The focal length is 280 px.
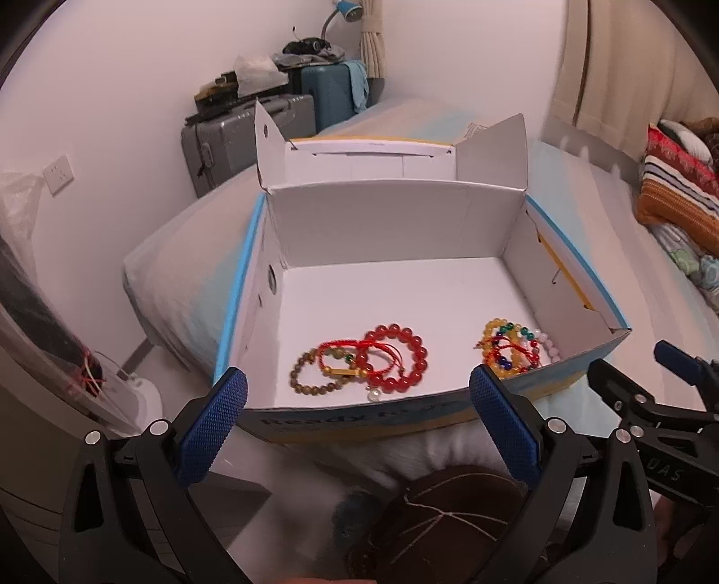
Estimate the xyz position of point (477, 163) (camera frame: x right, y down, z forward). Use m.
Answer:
(0.220, -0.239, 0.427)

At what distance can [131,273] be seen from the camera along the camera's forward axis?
1.394 feet

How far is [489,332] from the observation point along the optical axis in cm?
29.6

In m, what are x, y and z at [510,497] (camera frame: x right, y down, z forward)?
(0.143, 0.189, 0.175)

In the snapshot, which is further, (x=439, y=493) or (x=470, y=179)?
(x=470, y=179)

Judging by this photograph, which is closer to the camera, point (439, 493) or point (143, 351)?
point (439, 493)

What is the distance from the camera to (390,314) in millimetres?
319

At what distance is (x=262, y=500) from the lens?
0.581 m

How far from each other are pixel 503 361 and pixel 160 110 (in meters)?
1.078

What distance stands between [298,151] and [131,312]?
0.838 meters

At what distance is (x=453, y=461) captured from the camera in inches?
9.16

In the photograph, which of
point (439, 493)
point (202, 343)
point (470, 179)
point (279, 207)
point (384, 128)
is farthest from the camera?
point (384, 128)

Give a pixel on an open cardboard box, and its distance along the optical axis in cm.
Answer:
(396, 220), 33.0 cm

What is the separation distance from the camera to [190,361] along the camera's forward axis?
39.1 centimetres

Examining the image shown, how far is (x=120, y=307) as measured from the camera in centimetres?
70.6

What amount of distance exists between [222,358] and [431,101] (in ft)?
4.584

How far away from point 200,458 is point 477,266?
0.395 metres

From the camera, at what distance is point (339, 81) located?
881 mm
